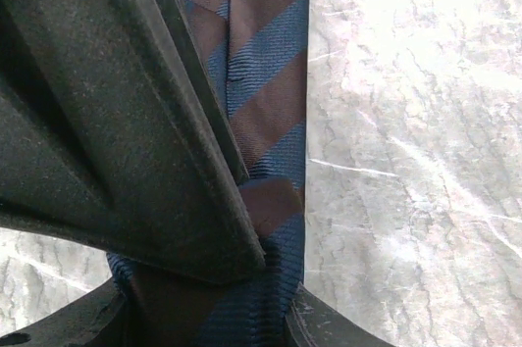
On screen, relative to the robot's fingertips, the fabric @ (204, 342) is lower.
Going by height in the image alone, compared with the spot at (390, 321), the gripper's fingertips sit higher.
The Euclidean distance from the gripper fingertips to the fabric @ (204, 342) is 42 millimeters.
